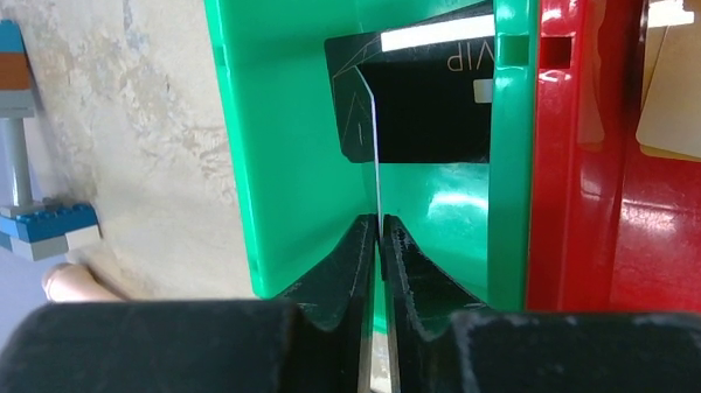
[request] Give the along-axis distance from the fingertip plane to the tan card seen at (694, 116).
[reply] About 1.1 centimeters.
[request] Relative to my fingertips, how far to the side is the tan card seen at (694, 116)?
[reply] Right: 8.8 centimeters.
